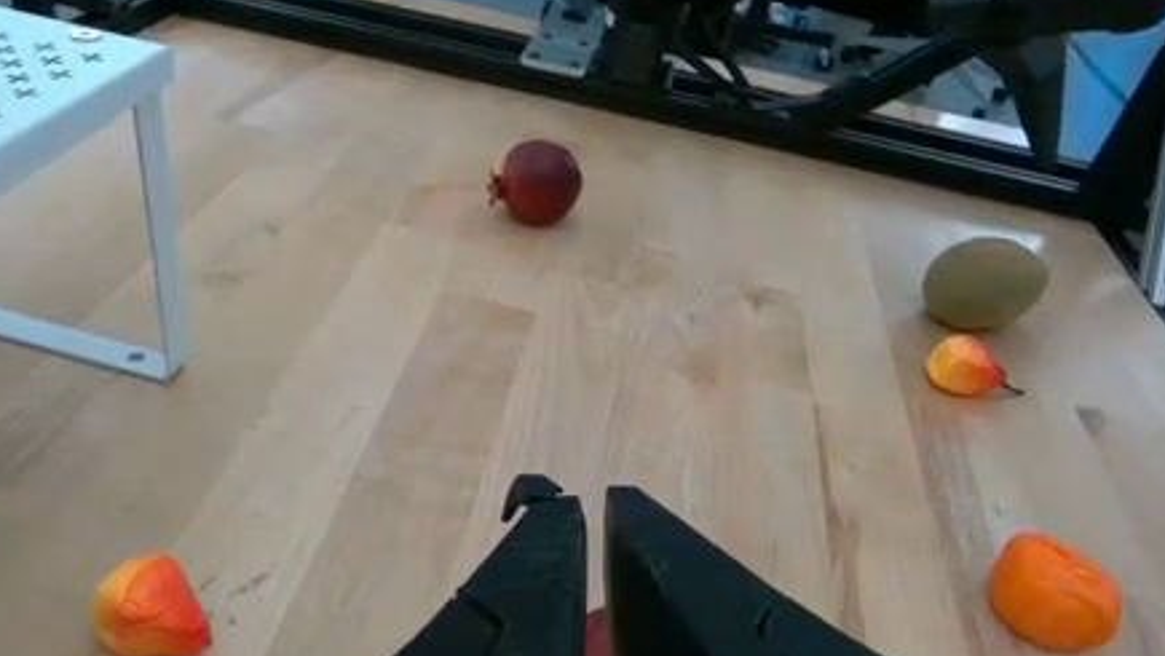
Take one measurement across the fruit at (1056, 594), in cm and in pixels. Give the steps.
Actual size ≈ 3.7 cm
Edges: (1031, 642), (1079, 552)
Size in the image = sqrt((1079 - 1031)^2 + (642 - 552)^2) = 102 px
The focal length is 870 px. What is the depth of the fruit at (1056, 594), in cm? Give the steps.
Distance from the camera = focal length * actual size / size in the image = 870 * 3.7 / 102 = 31.6 cm
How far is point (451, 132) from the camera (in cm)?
58.4
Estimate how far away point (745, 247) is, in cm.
52.1
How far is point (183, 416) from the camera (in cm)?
34.4
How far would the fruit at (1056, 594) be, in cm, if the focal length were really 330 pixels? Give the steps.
Distance from the camera = focal length * actual size / size in the image = 330 * 3.7 / 102 = 12.0 cm
